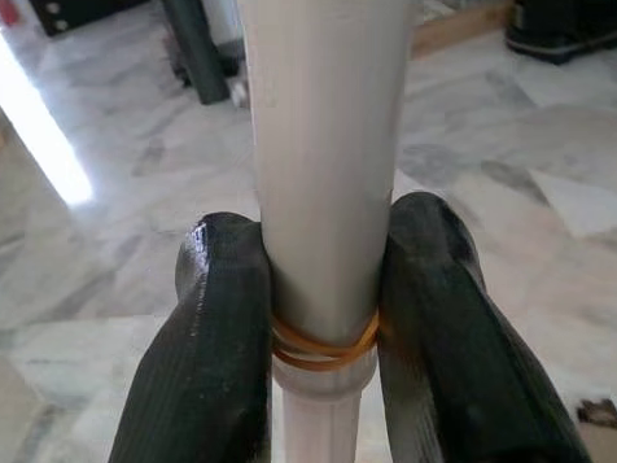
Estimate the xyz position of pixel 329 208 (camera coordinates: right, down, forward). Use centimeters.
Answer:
(0.3, -0.3, 7.5)

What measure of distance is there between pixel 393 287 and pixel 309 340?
1.7 centimetres

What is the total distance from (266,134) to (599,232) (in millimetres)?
1114

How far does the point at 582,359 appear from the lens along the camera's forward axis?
0.87m

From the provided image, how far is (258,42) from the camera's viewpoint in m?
0.06

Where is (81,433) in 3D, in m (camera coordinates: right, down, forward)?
(-0.423, 0.375, 0.968)

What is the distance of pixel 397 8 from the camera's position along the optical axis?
0.06m

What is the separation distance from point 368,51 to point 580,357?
37.17 inches

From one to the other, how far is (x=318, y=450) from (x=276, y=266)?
0.209 ft

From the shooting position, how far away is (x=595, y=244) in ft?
3.34

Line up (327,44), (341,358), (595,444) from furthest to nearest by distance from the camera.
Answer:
(595,444) → (341,358) → (327,44)

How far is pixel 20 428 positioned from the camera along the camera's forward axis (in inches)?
39.51

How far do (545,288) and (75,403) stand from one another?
35.91 inches

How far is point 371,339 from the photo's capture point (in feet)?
0.32

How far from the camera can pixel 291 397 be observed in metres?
0.11

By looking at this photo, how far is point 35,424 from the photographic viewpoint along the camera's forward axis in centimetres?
100.4

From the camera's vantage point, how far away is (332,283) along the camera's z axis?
0.08m

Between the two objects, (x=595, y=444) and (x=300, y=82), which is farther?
(x=595, y=444)

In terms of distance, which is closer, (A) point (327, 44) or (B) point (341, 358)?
(A) point (327, 44)

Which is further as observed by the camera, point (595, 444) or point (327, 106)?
point (595, 444)

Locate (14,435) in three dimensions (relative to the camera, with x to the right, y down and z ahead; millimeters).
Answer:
(-564, 391, 996)

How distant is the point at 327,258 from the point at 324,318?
0.041 feet

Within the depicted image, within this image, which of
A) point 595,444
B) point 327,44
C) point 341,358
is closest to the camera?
point 327,44
